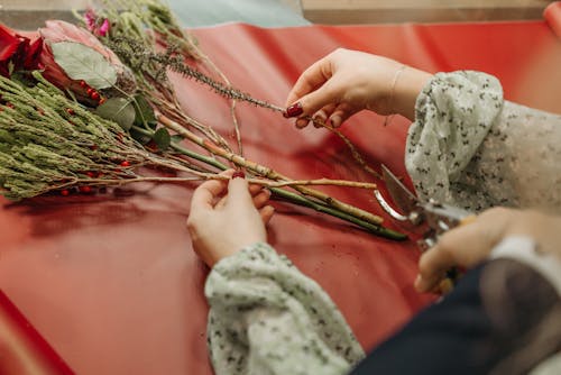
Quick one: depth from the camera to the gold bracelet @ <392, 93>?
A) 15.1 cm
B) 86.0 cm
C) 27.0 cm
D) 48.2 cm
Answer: B
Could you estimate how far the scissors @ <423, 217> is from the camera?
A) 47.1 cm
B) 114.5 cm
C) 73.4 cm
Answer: C
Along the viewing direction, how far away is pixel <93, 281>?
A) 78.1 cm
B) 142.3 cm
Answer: A
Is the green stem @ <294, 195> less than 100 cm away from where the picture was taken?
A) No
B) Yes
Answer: B
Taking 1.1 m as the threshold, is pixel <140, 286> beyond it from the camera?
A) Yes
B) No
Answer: B
